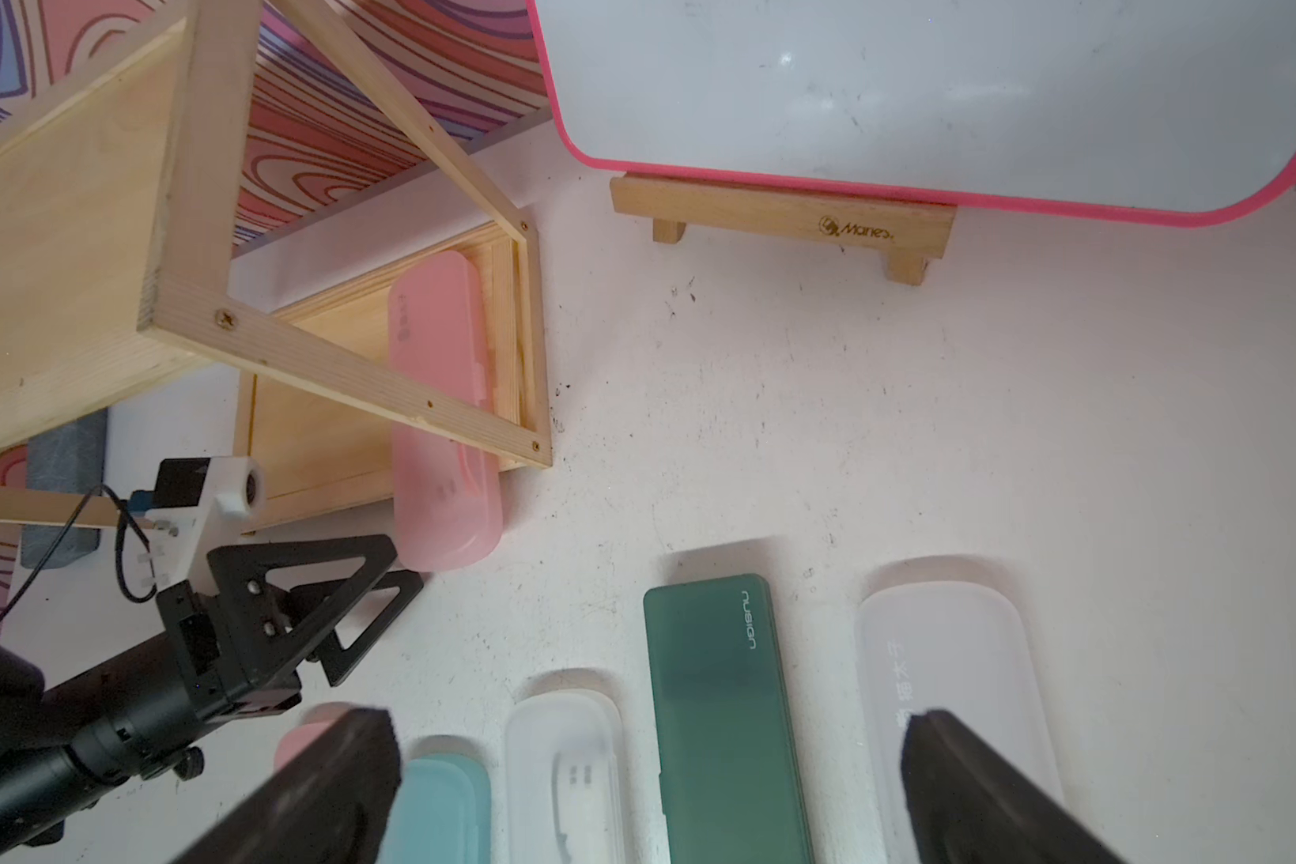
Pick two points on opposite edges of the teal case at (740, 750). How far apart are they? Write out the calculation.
Physical span ≈ 7.0 cm
Opposite edges: (660, 761), (793, 743)
Span in the image = √((793 − 660)² + (761 − 743)²) = 134 px
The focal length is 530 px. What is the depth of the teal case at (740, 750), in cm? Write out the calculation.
Distance from the camera = focal length × physical span / span in the image = 530 × 7.0 / 134 = 27.7 cm
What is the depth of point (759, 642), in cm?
27.7
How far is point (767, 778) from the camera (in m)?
0.262
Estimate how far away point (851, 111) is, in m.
0.254
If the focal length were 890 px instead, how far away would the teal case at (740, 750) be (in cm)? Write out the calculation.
Distance from the camera = focal length × physical span / span in the image = 890 × 7.0 / 134 = 46.5 cm
